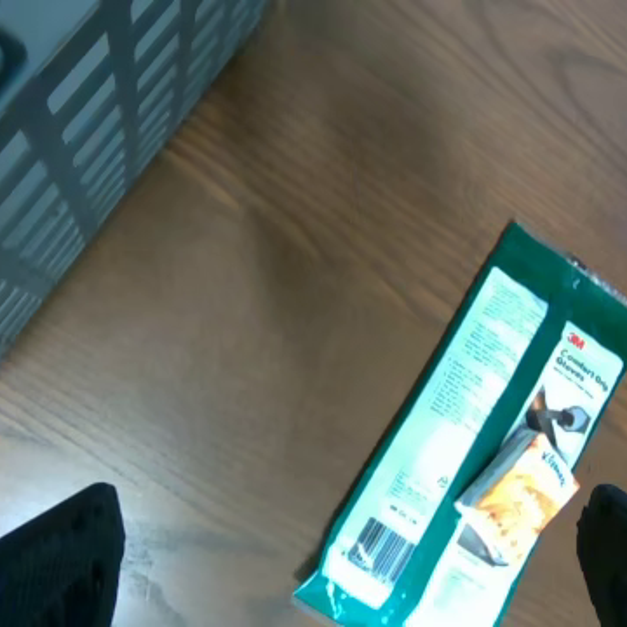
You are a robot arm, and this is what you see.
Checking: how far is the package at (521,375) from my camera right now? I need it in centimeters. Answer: approx. 40.3 centimeters
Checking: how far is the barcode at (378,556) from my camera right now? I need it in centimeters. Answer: approx. 35.9 centimeters
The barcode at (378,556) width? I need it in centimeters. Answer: approx. 3.7 centimeters
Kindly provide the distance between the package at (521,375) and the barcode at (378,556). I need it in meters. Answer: approx. 0.158 meters
